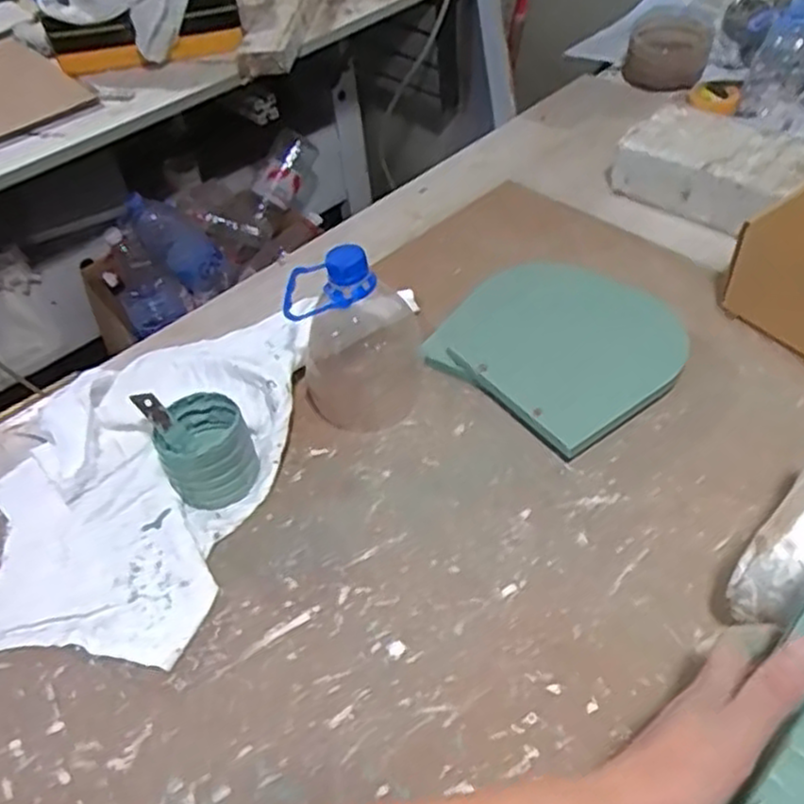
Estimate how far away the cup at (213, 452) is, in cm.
56.3
